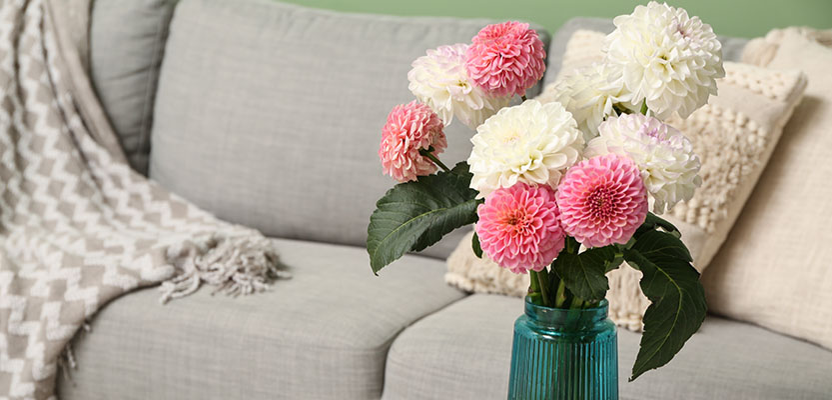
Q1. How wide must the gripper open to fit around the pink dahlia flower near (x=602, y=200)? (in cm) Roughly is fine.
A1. 9

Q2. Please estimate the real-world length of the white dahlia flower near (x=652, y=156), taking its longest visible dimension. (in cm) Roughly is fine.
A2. 11

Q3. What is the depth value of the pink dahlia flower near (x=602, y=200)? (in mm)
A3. 1198

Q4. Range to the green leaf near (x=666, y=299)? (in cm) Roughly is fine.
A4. 130

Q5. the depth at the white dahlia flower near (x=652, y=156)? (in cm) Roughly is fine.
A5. 122

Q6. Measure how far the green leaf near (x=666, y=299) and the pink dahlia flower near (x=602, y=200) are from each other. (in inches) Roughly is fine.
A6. 6

